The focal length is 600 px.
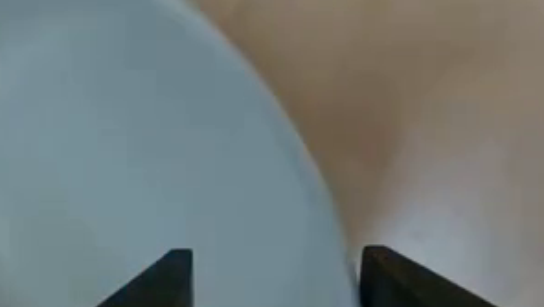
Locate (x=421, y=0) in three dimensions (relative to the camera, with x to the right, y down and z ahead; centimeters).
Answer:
(3.7, -3.8, 15.2)

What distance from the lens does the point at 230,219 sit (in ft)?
0.603

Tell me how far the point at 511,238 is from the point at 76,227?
13.8cm

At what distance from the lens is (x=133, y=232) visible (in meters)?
0.197

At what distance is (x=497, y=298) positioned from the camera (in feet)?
0.552

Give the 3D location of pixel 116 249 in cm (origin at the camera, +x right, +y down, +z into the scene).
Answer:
(-5.4, 3.3, 20.1)

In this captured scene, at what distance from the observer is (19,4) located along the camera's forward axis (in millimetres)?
167

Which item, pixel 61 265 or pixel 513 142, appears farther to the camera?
pixel 61 265

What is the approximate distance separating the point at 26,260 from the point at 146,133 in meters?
0.074

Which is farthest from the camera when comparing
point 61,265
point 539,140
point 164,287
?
point 61,265

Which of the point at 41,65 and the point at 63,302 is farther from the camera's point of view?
the point at 63,302

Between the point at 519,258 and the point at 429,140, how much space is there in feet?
0.129

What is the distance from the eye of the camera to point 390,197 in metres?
0.169

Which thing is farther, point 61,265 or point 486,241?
point 61,265

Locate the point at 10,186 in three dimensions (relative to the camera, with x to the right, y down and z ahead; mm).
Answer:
(-94, 12, 205)

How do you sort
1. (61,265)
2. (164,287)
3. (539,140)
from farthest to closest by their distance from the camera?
(61,265)
(539,140)
(164,287)

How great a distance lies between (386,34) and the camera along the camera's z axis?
157 millimetres

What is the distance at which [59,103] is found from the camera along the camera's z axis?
0.189 metres

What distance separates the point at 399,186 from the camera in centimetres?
16.7

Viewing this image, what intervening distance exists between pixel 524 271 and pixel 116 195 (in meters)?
0.124

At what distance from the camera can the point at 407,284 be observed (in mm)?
88

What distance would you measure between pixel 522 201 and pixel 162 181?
4.07 inches

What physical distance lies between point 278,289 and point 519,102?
86 millimetres
